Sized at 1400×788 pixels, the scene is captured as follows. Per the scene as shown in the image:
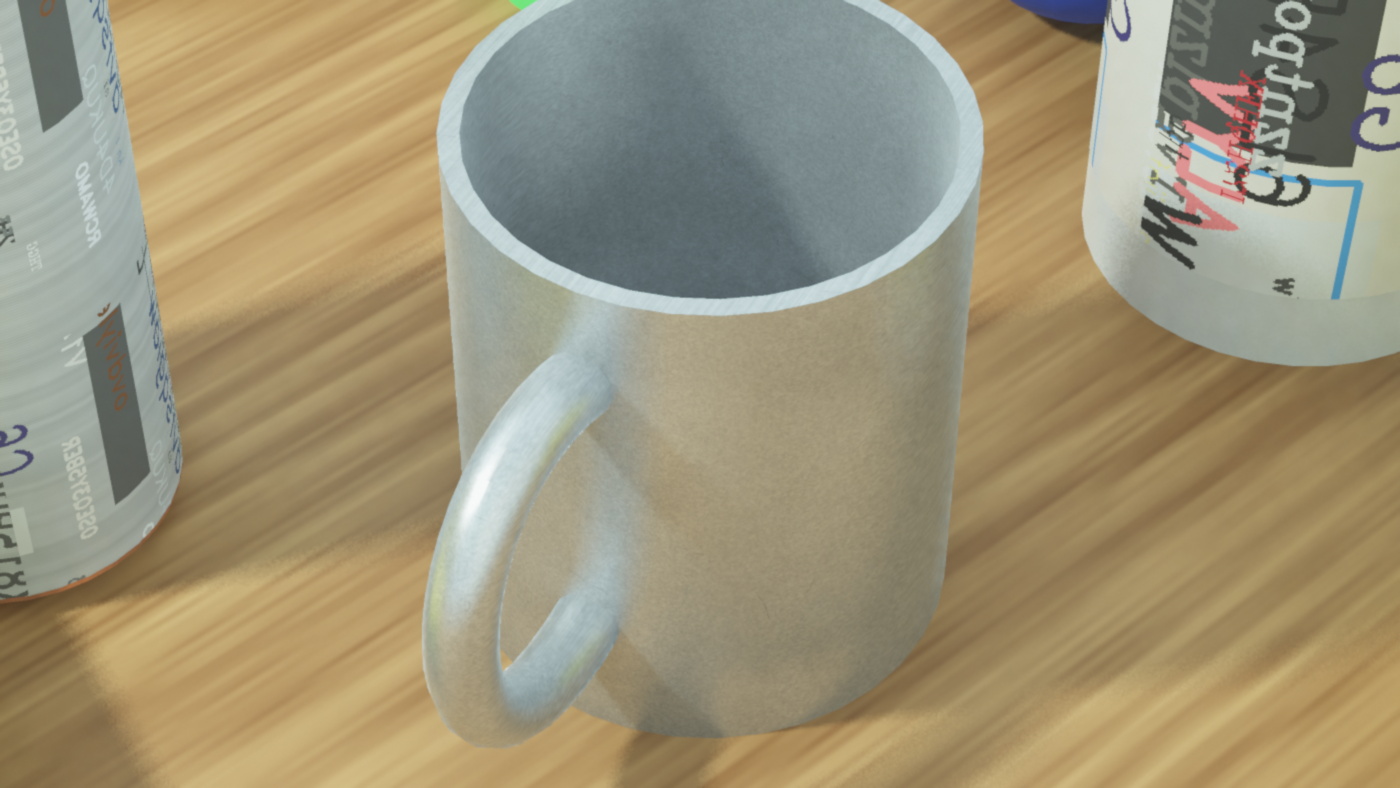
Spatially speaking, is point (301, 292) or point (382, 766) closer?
point (382, 766)

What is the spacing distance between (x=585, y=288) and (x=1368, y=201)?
0.15 m

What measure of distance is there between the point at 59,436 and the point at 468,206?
79 millimetres

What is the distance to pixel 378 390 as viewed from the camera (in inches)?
19.32

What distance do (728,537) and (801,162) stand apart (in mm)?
69

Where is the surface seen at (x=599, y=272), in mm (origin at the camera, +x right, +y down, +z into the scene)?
(-15, -19, 465)

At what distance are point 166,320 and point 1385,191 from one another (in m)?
0.20

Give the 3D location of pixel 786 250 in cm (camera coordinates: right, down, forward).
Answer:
(1.3, -2.2, 46.4)

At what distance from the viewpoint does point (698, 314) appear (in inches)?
14.99

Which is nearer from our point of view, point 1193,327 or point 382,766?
point 382,766

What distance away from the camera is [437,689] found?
38.9 centimetres

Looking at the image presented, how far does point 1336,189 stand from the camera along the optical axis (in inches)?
18.45

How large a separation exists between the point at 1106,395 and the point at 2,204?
0.18m

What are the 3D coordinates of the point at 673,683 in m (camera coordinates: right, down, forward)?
(-0.004, 0.041, 0.432)

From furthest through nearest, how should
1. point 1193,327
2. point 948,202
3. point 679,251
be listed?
point 1193,327, point 679,251, point 948,202

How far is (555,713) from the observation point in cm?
41.5

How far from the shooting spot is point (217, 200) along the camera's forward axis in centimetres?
52.3

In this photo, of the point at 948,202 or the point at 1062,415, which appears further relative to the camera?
the point at 1062,415

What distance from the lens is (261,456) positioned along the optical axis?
48.0 centimetres

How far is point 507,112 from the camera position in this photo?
1.402ft

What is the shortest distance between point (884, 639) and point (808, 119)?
0.08 m

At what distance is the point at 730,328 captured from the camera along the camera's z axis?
38.2cm

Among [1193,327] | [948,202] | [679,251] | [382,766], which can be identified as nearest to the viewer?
[948,202]
